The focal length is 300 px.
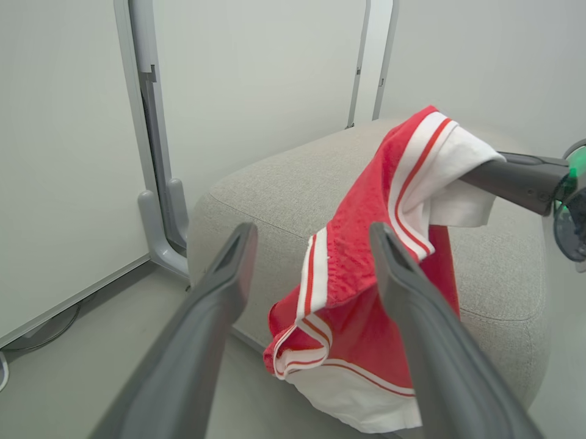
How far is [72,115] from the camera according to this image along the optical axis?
0.53 metres

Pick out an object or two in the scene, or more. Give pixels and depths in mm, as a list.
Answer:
- panel post (143,122): 646 mm

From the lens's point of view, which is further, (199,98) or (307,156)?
(199,98)

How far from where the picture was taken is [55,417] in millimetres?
520

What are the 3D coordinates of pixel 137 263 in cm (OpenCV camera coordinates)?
(-37.6, 10.7, 75.9)

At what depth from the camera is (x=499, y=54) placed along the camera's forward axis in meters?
1.01

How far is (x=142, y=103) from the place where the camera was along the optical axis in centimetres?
63.0

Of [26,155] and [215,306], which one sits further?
[26,155]

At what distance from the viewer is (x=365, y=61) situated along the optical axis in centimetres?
137.7

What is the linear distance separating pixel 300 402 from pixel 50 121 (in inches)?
25.46

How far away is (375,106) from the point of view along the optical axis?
1.44 m

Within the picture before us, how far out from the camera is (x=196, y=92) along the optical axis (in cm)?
73.2

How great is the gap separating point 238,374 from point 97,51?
2.108ft

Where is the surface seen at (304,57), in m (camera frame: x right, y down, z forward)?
(0.042, -0.573, 1.032)

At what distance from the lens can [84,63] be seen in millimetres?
519

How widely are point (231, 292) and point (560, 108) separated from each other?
1.38 meters

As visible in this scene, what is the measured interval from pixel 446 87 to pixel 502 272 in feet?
3.70

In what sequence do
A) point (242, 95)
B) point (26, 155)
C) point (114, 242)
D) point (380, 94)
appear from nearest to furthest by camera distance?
point (26, 155) → point (114, 242) → point (242, 95) → point (380, 94)
